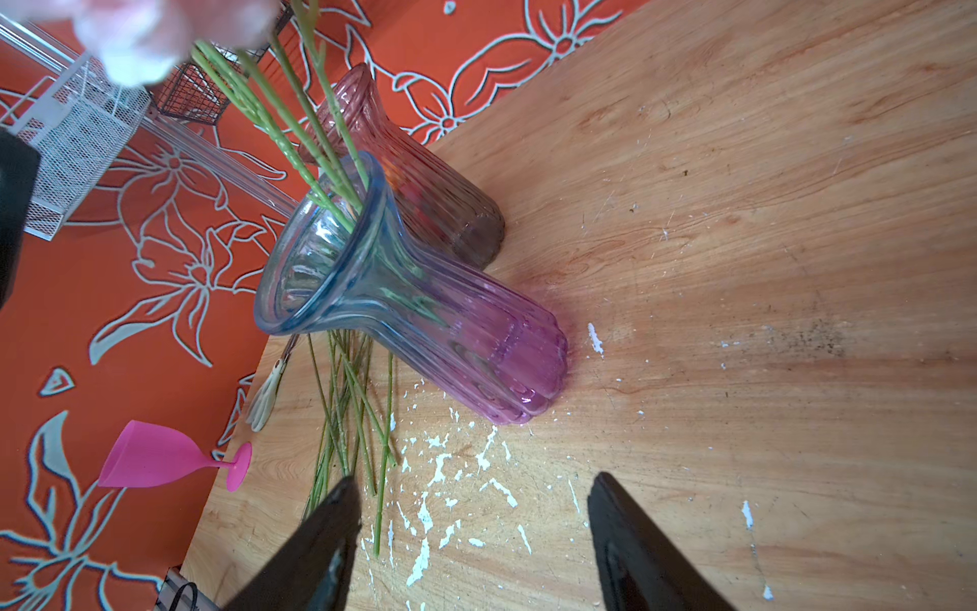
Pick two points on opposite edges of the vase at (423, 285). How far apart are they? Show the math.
Actual size: about 21.8 cm
Edge pixels: (283, 229), (566, 342)
Apparent size = sqrt((566 - 283)^2 + (342 - 229)^2) = 305 px
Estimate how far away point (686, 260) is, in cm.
27.6
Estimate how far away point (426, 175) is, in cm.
34.2
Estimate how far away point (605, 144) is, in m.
0.379
